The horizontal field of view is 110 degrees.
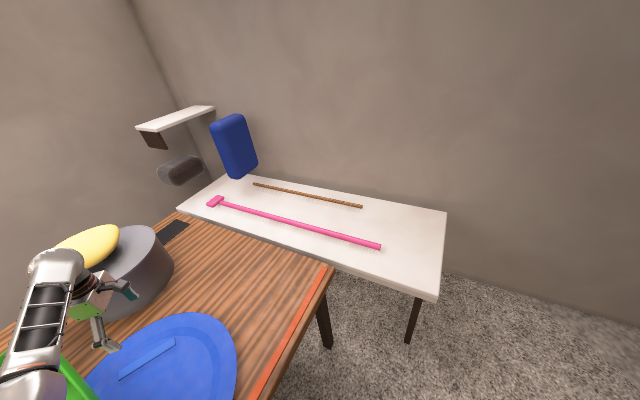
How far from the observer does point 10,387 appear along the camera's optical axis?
34.8 centimetres

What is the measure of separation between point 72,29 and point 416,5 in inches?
79.64

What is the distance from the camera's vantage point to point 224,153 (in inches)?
62.17

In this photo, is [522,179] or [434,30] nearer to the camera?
[434,30]

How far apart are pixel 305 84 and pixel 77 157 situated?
1627mm

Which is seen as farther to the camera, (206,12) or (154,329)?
(206,12)

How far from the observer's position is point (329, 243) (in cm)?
129.5

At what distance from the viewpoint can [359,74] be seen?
122.6 centimetres

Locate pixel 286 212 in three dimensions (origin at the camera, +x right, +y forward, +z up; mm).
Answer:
(-231, 1563, -86)

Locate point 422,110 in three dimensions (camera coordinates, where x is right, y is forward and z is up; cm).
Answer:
(53.8, 119.0, 47.0)

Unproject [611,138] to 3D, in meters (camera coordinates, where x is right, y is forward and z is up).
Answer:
(1.204, 0.936, 0.254)

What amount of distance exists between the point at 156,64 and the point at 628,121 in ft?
9.29

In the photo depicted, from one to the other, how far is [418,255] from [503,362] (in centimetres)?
83.9

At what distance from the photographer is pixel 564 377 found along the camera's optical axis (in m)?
1.21

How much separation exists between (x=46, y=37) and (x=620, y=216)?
10.543 ft

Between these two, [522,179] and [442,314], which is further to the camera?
[442,314]

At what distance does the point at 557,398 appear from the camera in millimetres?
1145

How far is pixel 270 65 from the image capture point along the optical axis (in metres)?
1.43

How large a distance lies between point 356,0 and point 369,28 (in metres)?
0.13

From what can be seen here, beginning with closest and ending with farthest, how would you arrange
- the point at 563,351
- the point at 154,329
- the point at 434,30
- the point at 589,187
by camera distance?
1. the point at 154,329
2. the point at 434,30
3. the point at 589,187
4. the point at 563,351

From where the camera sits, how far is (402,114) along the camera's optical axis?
4.085 feet

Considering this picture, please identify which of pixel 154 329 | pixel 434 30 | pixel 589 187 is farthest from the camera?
pixel 589 187

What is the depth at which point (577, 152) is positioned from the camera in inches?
39.72
